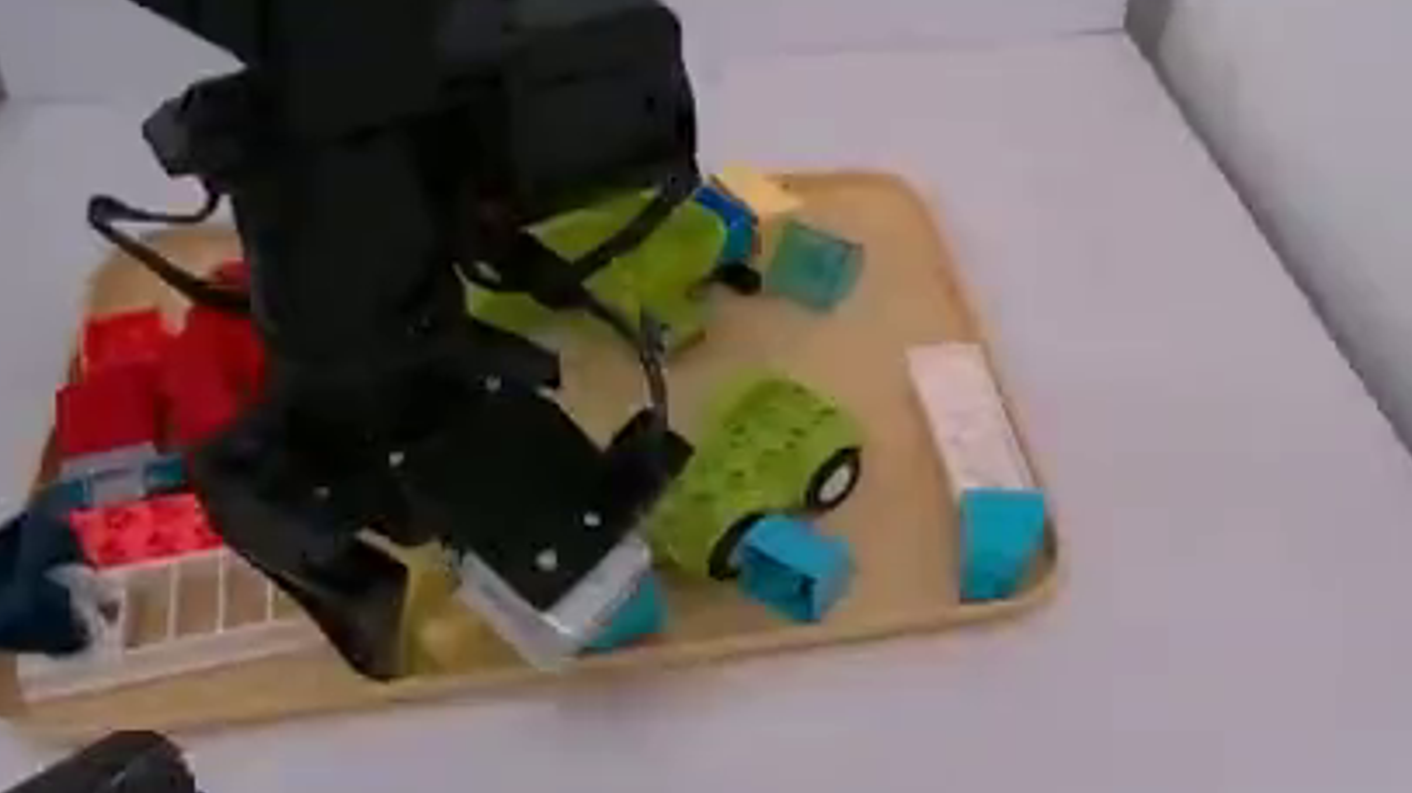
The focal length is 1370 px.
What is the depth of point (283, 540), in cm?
38.4
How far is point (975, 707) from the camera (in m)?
0.472
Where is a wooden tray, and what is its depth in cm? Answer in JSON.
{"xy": [899, 519], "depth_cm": 52.9}
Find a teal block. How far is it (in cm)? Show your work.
Position in the image: (999, 519)
Edge pixels: (1003, 492), (1003, 596)
Apparent size = 596 - 492 = 104 px
Actual size ≈ 3.7 cm
Distance from the camera = focal length × actual size / apparent size = 1370 × 3.7 / 104 = 48.7 cm
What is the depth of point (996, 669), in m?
0.483
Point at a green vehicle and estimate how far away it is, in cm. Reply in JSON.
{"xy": [777, 450], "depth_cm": 51.9}
